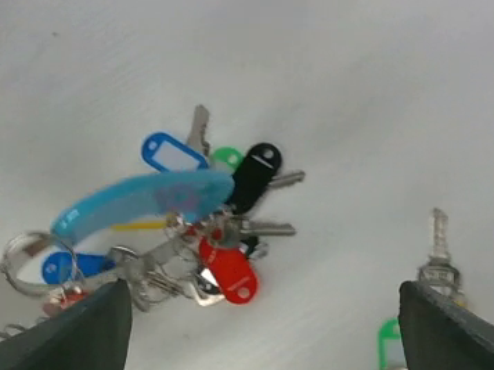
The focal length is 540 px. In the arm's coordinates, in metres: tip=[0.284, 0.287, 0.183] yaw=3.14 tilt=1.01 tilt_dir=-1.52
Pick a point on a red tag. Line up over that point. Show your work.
Red tag: at (235, 277)
Going straight down, the gripper lands at: (294, 294)
Offset right in the image ≈ -0.034 m
Offset up in the image ≈ 0.009 m
Image right, in the arm's axes = (cos(yaw), sin(yaw)) = (cos(3.14), sin(3.14)) = (-1.000, 0.002)
Image up, in the arm's axes = (-sin(yaw), cos(yaw)) = (-0.002, -1.000)
Move = offset right × image right + offset up × image up = -0.034 × (-1.000, 0.002) + 0.009 × (-0.002, -1.000) = (0.034, -0.009) m
Goal = tip + move = (0.284, 0.287) + (0.034, -0.009) = (0.318, 0.278) m
Distance to move = √(0.034² + (-0.009)²) = 0.035 m
Lined up before moving (within 0.02 m)? 0.035 ≥ 0.02, so no
